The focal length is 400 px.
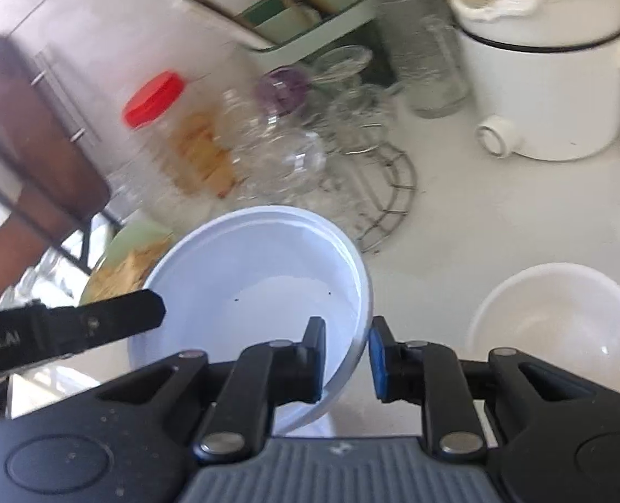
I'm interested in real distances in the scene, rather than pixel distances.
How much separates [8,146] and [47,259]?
0.174 meters

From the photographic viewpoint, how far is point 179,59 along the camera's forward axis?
475 millimetres

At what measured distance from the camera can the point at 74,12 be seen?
0.386 m

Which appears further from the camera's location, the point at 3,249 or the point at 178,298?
the point at 3,249

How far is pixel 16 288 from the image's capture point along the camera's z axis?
532 mm

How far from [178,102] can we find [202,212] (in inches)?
5.40

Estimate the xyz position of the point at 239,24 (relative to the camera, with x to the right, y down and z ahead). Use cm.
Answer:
(-8.2, -25.0, 39.2)

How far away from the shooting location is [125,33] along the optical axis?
428mm

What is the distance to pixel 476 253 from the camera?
325mm

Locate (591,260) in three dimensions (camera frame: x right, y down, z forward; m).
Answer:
(0.227, 0.011, 0.269)

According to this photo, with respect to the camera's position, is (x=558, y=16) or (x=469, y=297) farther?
(x=469, y=297)

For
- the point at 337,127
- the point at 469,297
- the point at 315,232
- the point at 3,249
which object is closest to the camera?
the point at 315,232

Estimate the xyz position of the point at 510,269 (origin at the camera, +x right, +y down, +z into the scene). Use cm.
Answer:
(16.4, 1.6, 30.3)

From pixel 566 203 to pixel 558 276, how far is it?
0.108m

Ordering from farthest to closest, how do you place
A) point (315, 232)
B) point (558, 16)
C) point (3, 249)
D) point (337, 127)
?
point (3, 249), point (337, 127), point (558, 16), point (315, 232)

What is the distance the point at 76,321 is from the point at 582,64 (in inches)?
13.98

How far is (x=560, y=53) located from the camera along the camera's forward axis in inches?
9.08

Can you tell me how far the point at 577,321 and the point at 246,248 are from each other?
23.6 cm

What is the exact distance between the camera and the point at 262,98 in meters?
0.361

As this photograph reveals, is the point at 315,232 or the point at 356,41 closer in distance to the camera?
the point at 315,232

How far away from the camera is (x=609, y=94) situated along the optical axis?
0.255 metres

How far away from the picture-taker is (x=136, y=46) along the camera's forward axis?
445 mm

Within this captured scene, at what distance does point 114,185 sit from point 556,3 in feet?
1.836
